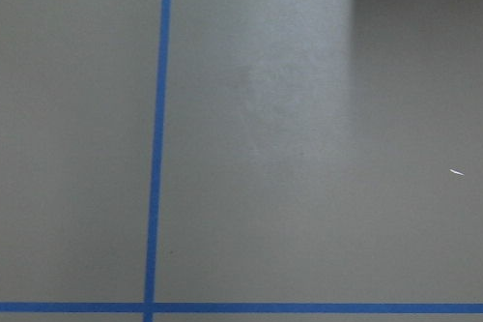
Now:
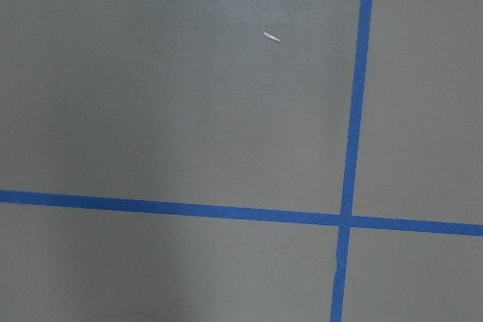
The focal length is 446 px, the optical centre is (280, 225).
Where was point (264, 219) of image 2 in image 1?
[465, 311]
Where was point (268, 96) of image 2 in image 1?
[457, 215]
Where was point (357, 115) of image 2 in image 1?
out of view
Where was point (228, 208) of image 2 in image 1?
[436, 304]
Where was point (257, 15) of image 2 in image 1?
[443, 158]
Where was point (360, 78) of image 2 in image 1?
out of view
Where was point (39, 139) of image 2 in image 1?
[291, 262]
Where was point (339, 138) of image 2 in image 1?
out of view
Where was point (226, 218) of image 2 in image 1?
[436, 312]
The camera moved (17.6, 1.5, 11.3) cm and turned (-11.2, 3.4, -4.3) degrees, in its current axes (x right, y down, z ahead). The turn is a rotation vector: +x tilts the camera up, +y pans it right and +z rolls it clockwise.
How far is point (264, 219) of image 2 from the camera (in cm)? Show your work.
Match in image 1: (465, 311)
Lens distortion: small
Corrected for the turn = (465, 311) rotated by (11.2, -3.4, 4.3) degrees = (428, 234)
Parallax in x = 428 - 264 = 164 px
Pixels from centre = 428 - 280 = 148 px
Depth = (focal length * move right - pixels from centre * move ahead) / parallax = (446 * 17.6 - 148 * 11.3) / 164 = (7849.6 - 1672.4) / 164 = 6177.2 / 164 = 37.7 cm
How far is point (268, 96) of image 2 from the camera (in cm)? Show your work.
Match in image 1: (457, 215)
Lens distortion: small
Corrected for the turn = (457, 215) rotated by (11.2, -3.4, 4.3) degrees = (434, 140)
Parallax in x = 434 - 268 = 166 px
Pixels from centre = 434 - 280 = 154 px
Depth = (focal length * move right - pixels from centre * move ahead) / parallax = (446 * 17.6 - 154 * 11.3) / 166 = (7849.6 - 1740.2) / 166 = 6109.4 / 166 = 36.8 cm
